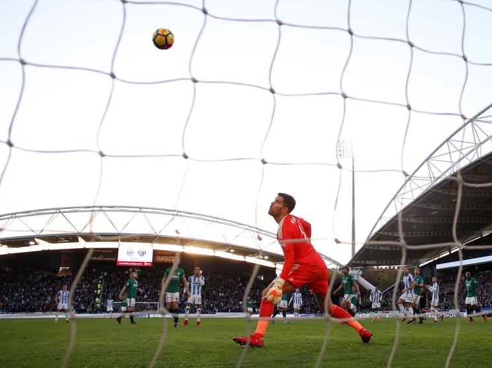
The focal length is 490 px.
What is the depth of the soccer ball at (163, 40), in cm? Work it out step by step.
Endpoints: (151, 39), (174, 39)
True size ≈ 27.3 cm
Size in the image = 174 - 151 = 23 px
Depth = focal length × true size / size in the image = 490 × 27.3 / 23 = 581.6 cm
